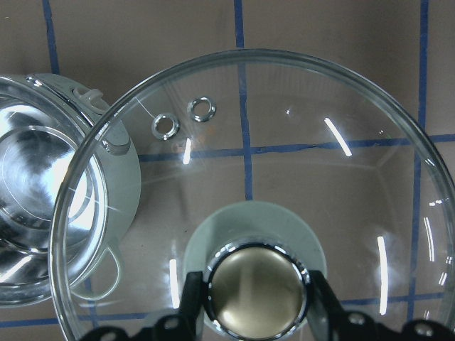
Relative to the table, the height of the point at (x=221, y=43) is 0 millimetres.
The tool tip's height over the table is 295 millimetres.
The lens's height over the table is 442 millimetres.
